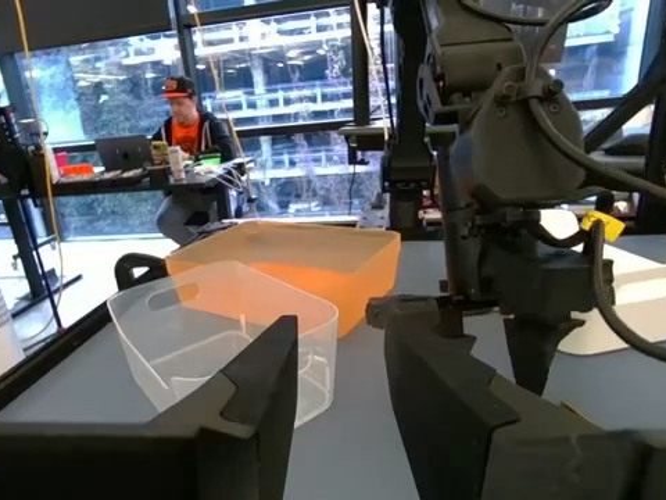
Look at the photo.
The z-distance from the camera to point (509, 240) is 0.3 meters.
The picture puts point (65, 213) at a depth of 3.5 meters.
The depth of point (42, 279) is 2.7 meters.
